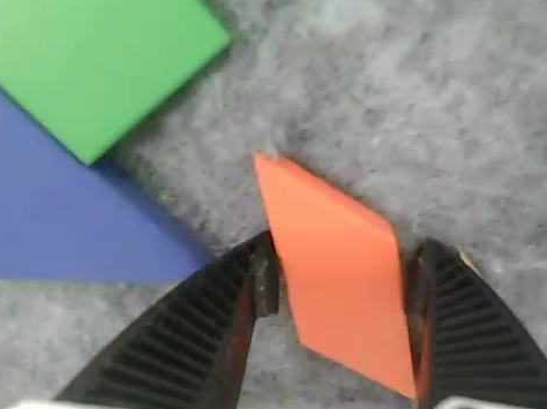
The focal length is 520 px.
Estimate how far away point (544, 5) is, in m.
0.099
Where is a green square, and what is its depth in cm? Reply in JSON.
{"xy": [70, 20], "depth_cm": 8.7}
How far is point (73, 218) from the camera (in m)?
0.102
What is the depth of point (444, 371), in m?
0.084
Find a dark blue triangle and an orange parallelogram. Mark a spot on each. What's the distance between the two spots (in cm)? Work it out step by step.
Dark blue triangle: at (47, 209), depth: about 10.1 cm
Orange parallelogram: at (342, 278), depth: about 11.8 cm
Offset across the image: about 6.0 cm
Depth offset = 11.8 - 10.1 = 1.7 cm
Straight-line distance = sqrt(offset across the image^2 + depth offset^2) = sqrt(6.0^2 + 1.7^2) = 6.2 cm
